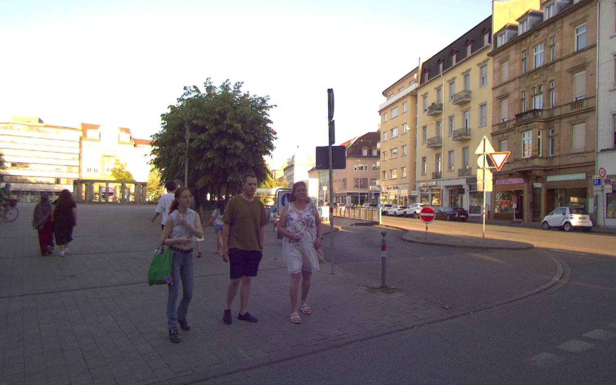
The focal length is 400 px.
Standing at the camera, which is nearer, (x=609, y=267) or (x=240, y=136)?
(x=609, y=267)

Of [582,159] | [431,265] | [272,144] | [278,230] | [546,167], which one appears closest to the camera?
[278,230]

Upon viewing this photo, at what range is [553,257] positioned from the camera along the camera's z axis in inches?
460

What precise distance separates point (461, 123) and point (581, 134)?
52.3 ft

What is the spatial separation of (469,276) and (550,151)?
1166 inches

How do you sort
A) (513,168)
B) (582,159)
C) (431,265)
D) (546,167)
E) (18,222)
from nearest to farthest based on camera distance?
(431,265) → (18,222) → (582,159) → (546,167) → (513,168)

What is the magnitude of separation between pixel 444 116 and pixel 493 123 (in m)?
9.28

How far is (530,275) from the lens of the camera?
855 centimetres

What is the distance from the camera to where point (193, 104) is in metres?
21.5

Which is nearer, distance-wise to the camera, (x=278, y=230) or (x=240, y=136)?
(x=278, y=230)

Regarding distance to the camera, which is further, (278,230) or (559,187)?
(559,187)

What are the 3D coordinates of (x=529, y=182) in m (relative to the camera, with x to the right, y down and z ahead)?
(19.22, -0.84, 35.03)

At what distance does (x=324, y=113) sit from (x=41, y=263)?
6606 millimetres

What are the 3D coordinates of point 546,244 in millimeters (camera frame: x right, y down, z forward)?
(8535, 1805, 14455)

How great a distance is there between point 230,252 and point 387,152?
204ft

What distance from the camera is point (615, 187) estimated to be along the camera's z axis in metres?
25.7

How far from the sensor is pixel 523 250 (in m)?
12.8

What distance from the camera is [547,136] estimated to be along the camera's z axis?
33210 millimetres

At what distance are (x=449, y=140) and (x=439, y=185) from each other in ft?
17.9

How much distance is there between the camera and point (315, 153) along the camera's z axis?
794 centimetres

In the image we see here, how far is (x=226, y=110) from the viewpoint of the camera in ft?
61.3

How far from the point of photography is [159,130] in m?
25.1

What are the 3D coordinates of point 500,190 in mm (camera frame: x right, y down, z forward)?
(19141, -158, 40132)
